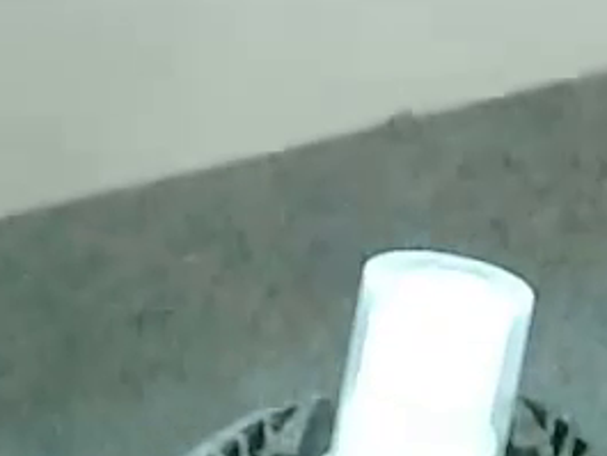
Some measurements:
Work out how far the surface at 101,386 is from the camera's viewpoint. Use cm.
I'd say 42.1 cm.

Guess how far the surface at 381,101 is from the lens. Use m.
0.439 m.

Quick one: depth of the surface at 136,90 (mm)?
423 mm, roughly.

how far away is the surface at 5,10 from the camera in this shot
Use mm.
Depth: 385 mm.

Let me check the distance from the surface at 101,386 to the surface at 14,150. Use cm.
It comes to 10.5 cm.

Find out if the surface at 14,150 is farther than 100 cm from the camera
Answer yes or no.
No

